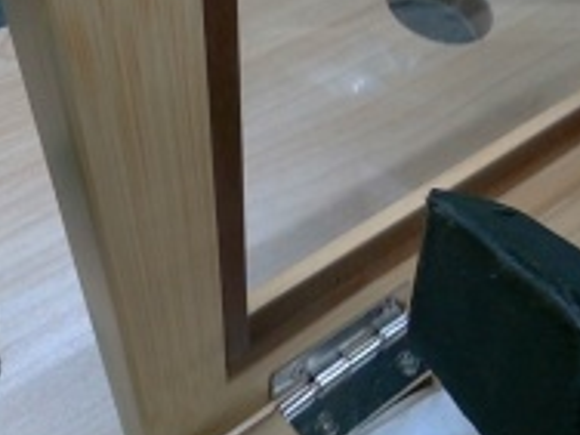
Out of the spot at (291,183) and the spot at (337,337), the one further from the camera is the spot at (291,183).
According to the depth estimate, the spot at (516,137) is 16.7 cm from the camera.
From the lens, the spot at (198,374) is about 11.2 cm away.
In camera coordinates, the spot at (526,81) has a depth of 32.0 cm.
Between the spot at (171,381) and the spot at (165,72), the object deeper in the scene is the spot at (171,381).
